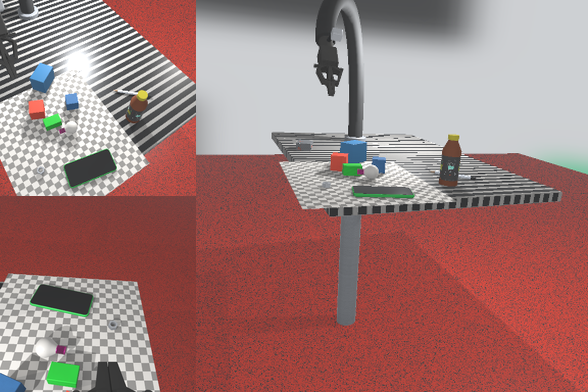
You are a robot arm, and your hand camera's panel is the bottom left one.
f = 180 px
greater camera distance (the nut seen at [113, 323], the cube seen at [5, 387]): The nut.
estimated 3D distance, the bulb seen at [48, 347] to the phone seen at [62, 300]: 14.0 centimetres.
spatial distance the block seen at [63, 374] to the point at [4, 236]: 221.9 centimetres.
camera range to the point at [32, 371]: 34.3 centimetres.
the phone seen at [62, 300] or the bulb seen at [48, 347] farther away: The phone.
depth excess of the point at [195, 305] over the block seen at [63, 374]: 135.3 centimetres.
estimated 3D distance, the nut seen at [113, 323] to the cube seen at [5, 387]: 24.1 centimetres.
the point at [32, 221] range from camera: 240.6 centimetres.
